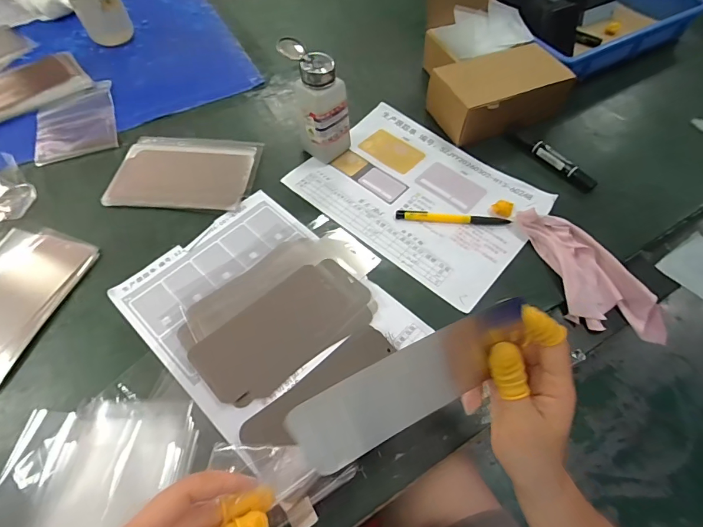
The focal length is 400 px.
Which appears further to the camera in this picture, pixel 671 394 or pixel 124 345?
pixel 671 394

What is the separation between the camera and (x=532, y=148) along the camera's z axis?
1.771 ft

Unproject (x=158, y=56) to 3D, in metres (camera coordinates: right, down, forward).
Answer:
(-0.317, -0.343, 0.683)

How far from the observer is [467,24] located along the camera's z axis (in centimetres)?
57.3

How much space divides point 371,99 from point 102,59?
1.466 ft

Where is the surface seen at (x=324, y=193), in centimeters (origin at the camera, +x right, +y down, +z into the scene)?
(-3.3, -9.1, 51.9)

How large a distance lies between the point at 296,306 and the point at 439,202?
0.737 feet

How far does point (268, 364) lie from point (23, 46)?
71.8 centimetres

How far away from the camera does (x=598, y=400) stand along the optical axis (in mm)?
1055

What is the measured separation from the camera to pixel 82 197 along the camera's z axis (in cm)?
51.8

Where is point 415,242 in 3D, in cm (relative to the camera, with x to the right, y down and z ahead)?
(7.8, -2.5, 47.6)

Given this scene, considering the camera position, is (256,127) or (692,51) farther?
(692,51)

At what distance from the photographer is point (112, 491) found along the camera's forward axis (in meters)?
0.341

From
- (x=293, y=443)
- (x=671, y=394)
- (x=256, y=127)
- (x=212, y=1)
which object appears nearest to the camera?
(x=293, y=443)

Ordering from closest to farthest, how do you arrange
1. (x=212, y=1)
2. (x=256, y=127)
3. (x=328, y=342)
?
(x=328, y=342) < (x=256, y=127) < (x=212, y=1)

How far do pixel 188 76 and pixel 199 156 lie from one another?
7.62 inches

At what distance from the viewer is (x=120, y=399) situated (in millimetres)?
387

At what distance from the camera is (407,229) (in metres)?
0.484

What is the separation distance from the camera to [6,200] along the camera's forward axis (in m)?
0.520

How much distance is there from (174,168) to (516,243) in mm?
446

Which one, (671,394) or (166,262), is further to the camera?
(671,394)

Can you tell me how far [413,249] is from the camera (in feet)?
1.544

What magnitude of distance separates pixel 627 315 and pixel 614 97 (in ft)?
1.227
